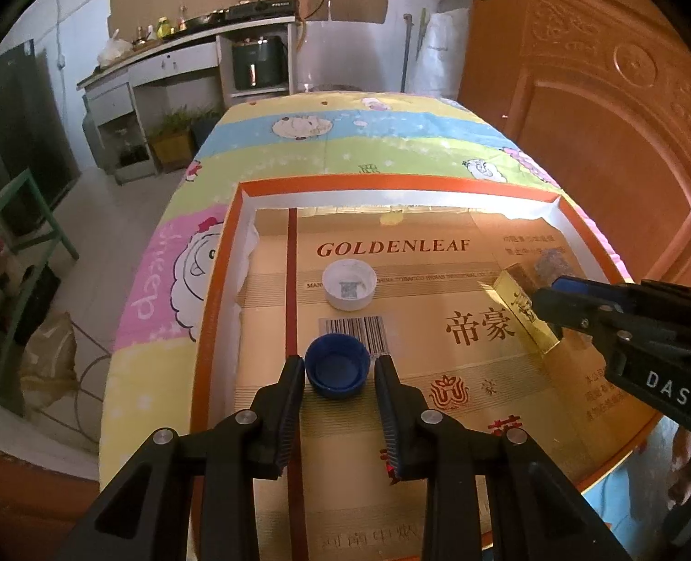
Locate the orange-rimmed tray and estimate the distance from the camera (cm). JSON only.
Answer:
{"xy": [218, 270], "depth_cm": 14.5}

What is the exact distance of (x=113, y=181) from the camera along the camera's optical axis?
1349 millimetres

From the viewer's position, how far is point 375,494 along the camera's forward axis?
0.093 m

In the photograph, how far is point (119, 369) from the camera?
0.429ft

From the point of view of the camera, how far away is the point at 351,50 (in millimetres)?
1304

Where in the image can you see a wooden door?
(598, 114)

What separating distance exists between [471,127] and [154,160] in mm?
1597

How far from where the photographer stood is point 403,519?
0.082 meters

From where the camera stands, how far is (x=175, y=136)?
1.160 metres

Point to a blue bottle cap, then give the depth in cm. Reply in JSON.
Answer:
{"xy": [337, 373], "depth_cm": 12.9}

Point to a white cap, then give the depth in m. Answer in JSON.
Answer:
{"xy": [350, 284], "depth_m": 0.160}

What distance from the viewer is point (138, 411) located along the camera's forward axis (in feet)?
0.381

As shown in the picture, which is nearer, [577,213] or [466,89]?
[577,213]

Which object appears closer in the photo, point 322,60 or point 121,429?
point 121,429

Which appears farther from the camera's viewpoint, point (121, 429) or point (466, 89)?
point (466, 89)

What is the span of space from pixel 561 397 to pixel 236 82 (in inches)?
62.75

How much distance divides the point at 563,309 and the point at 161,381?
0.224 m

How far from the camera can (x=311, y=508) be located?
8.7cm

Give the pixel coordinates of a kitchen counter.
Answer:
[186,55]

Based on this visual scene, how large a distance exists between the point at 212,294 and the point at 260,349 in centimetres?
3.9

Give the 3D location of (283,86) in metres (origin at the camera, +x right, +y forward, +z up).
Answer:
(-0.299, 1.133, 0.962)

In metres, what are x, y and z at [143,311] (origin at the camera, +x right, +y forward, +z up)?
(-0.141, 0.159, -0.020)
